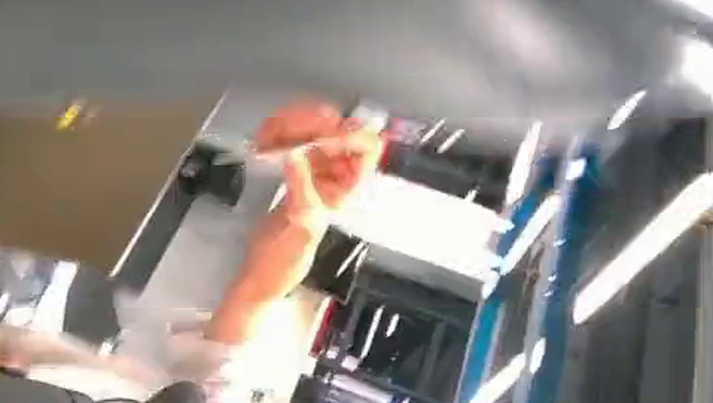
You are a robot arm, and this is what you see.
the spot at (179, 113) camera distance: 0.58 meters
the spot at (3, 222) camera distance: 0.52 meters
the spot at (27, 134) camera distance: 0.59 meters
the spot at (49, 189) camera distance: 0.54 meters
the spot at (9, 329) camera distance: 0.76 meters
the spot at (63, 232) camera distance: 0.50 meters
